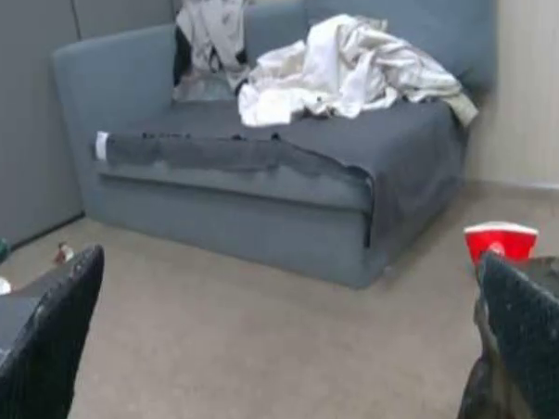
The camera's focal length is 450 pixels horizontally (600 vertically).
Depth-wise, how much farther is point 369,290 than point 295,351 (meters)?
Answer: about 0.19 meters
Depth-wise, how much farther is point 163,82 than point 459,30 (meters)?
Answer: about 0.52 meters
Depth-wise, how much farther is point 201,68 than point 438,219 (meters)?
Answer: about 0.55 meters
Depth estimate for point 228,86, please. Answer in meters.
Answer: about 1.98 meters
